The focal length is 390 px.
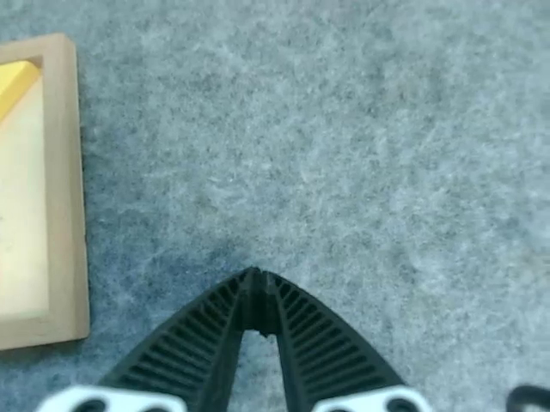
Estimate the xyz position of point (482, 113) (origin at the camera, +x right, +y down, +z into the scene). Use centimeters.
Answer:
(7.3, -3.4, 14.4)

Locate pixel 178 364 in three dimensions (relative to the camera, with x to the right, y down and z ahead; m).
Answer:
(-0.024, 0.035, 0.086)

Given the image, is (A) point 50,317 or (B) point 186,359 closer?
(B) point 186,359

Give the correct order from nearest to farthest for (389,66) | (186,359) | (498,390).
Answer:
(186,359), (498,390), (389,66)

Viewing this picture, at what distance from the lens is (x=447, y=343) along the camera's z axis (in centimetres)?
13.0

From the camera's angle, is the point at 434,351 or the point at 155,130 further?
the point at 155,130

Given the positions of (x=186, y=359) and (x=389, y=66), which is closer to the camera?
(x=186, y=359)

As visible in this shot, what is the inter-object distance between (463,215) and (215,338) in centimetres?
9.5

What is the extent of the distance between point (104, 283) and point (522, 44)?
0.596 ft

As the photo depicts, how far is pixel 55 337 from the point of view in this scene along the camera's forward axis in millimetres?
134

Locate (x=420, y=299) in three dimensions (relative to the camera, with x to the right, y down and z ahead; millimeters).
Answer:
(47, 32, 134)

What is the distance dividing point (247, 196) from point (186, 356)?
0.069 meters

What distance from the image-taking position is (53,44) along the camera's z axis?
15.6cm

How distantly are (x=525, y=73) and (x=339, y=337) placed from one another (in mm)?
123

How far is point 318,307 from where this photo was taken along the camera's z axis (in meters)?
0.105

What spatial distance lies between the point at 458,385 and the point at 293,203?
82 mm

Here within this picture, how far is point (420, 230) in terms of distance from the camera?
138mm

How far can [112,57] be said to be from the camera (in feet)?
0.533

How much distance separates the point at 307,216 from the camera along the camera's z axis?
14.3 centimetres

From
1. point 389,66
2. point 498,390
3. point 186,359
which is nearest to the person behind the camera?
point 186,359

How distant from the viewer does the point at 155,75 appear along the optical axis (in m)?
0.159

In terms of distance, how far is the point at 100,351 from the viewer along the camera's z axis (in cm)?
14.0

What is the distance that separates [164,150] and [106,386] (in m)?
0.095
